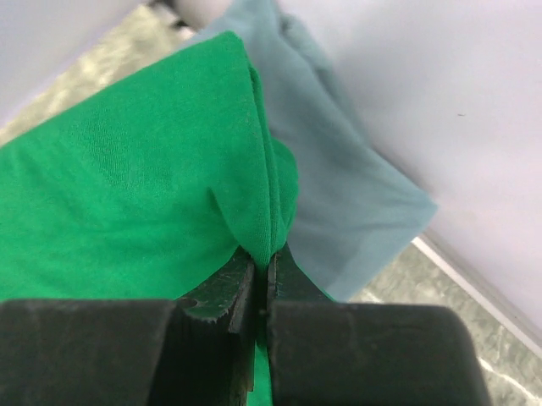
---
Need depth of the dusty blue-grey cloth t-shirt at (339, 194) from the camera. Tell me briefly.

Roughly 24.1 centimetres.

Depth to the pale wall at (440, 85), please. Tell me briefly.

Close to 18.3 centimetres.

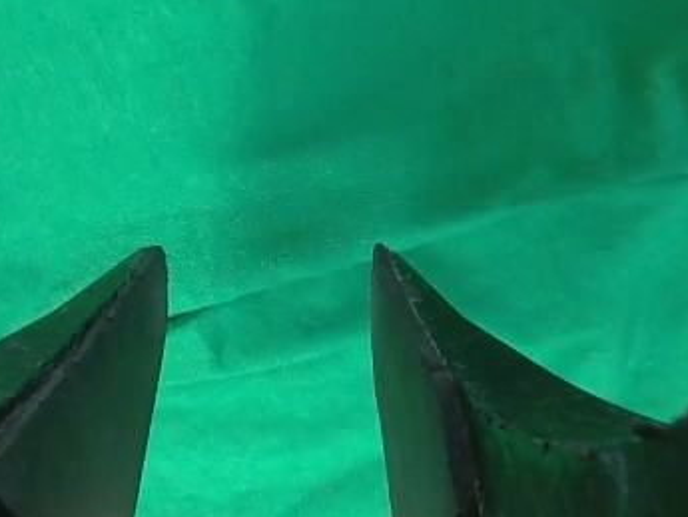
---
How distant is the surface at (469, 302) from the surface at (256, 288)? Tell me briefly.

It comes to 5.1 centimetres.

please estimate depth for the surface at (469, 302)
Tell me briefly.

It's roughly 19.0 centimetres from the lens.

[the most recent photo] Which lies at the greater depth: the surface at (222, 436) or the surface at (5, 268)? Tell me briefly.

The surface at (222, 436) sits farther back.

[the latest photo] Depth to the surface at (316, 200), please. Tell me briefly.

About 17.5 centimetres from the camera.

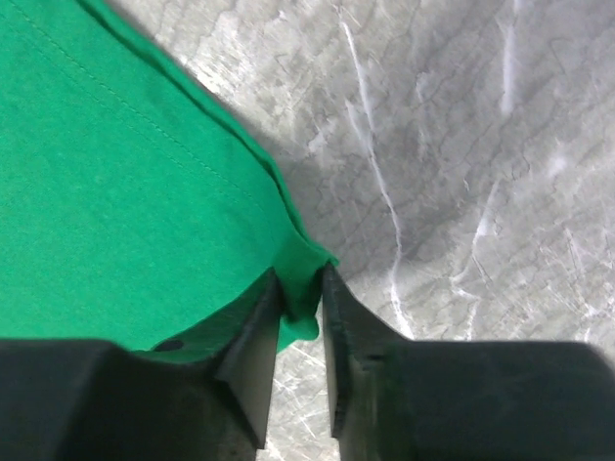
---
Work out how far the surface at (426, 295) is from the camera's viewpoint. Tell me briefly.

15.2 centimetres.

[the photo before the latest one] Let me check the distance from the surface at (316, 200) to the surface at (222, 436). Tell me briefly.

Roughly 8.3 centimetres in a straight line.

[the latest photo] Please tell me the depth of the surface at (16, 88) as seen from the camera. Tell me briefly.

Its depth is about 12.6 centimetres.

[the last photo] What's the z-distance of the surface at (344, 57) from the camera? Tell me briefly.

Close to 11.5 centimetres.

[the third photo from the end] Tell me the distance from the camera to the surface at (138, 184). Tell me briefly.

The depth is 15.6 centimetres.

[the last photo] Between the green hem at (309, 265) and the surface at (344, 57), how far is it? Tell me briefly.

Estimated: 7.2 centimetres.

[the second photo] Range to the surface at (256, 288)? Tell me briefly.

About 19.1 centimetres from the camera.

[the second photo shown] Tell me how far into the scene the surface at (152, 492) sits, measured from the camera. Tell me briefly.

23.7 centimetres.

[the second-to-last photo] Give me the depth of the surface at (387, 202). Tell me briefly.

About 17.5 centimetres.

